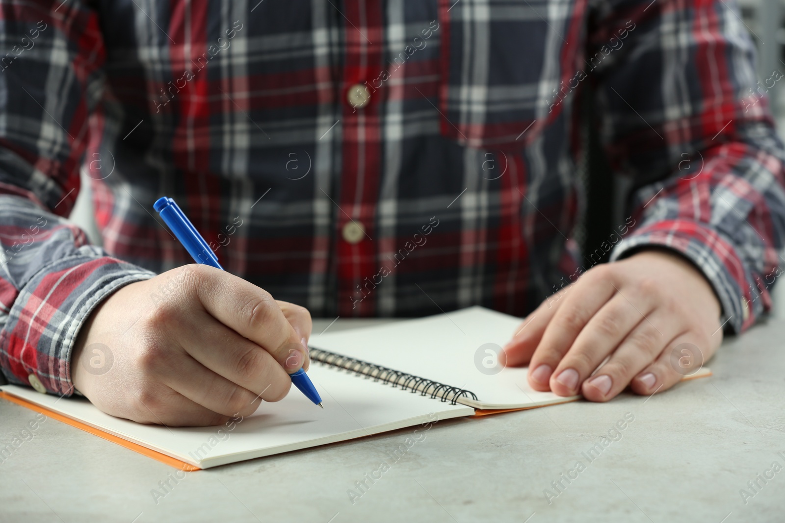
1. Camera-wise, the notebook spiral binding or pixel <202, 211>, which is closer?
The notebook spiral binding
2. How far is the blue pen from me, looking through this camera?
Roughly 536 mm
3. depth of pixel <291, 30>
Roughly 786 mm
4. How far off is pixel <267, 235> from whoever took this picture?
Roughly 818 mm
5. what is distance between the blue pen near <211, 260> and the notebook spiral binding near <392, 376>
Roughly 110 mm
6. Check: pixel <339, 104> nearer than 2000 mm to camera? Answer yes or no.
Yes
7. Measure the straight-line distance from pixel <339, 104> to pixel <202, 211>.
Roughly 127 mm
